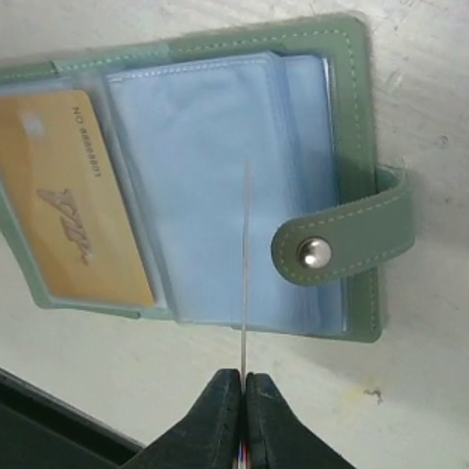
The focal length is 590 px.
Q: Confirm or deny: the card holder seen at (271, 99) is wider than 4 centimeters. (yes/no)
A: yes
Q: how far between the gold credit card seen at (44, 144) and the card holder seen at (271, 99)
(in centimeters)
A: It comes to 8.7 centimeters.
Q: What is the maximum extent of the gold credit card (centimeters)?
A: It measures roughly 8.4 centimeters.
Q: When you look at this photo, can you tell me which of the two, the gold credit card or the card holder seen at (271, 99), is positioned farther away from the camera that took it?
A: Looks like the gold credit card.
